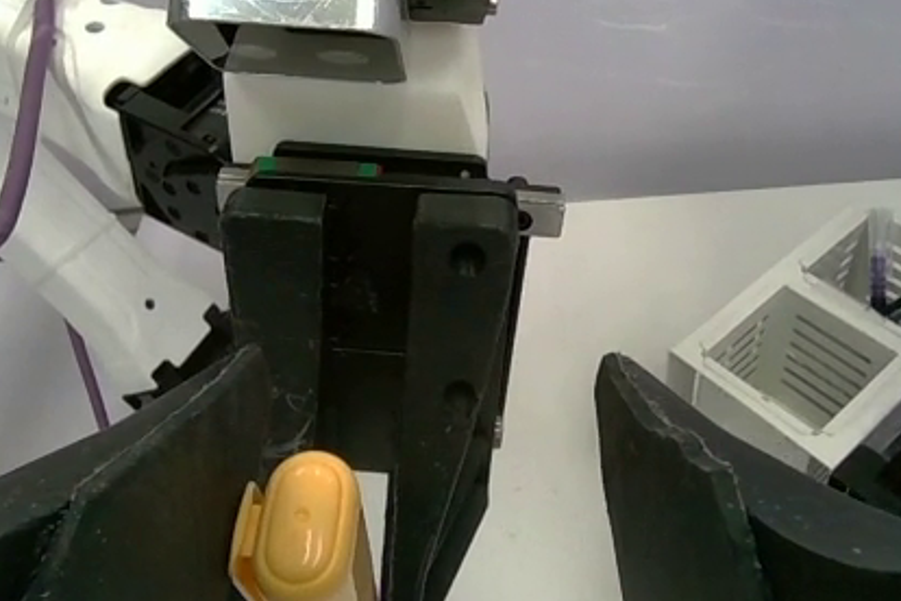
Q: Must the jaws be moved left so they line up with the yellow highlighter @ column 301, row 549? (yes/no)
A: Yes.
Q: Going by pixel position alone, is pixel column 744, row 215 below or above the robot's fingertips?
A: Above.
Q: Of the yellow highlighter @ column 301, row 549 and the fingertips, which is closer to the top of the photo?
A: The fingertips.
